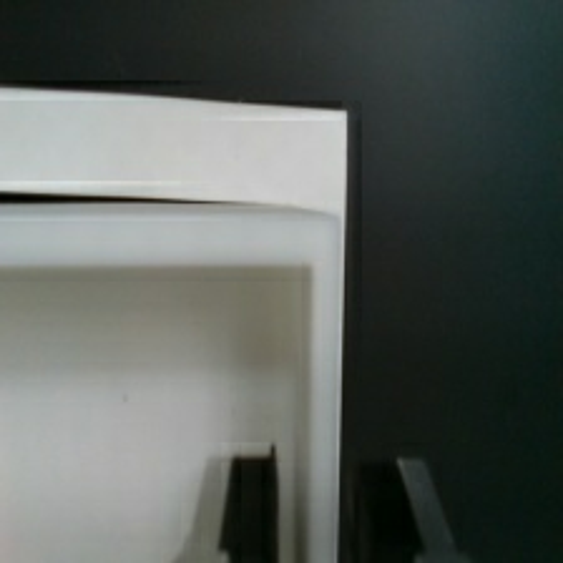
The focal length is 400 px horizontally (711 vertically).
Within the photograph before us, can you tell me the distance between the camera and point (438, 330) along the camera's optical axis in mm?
185

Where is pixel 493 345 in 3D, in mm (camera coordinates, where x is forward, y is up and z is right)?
(188, -18, 98)

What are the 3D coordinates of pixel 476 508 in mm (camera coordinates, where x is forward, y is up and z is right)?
(192, -63, 92)

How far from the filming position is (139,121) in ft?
0.467

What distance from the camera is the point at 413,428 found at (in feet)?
0.613

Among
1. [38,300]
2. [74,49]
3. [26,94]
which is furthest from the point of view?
[74,49]

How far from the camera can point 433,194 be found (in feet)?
0.596

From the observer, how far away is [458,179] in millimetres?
182

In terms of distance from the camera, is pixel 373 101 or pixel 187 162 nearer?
pixel 187 162

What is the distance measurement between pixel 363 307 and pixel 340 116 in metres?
0.055

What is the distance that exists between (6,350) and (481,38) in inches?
7.49

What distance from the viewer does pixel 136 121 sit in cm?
14.2

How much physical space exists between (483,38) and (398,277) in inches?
2.80

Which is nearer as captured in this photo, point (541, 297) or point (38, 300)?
point (38, 300)

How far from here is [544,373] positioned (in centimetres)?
19.1

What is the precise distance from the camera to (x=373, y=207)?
18.0 cm

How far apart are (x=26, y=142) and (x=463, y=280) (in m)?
0.182

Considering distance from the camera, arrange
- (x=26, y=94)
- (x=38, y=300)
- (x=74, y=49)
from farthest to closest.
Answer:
1. (x=74, y=49)
2. (x=26, y=94)
3. (x=38, y=300)

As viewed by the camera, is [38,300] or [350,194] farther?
[350,194]

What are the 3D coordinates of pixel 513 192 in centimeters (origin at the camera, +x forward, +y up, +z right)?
(18.4, 2.2, 10.6)

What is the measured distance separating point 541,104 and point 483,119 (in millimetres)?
28

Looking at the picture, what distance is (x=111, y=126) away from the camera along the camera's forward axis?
14.2 cm

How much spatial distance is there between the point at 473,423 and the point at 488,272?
0.041 m
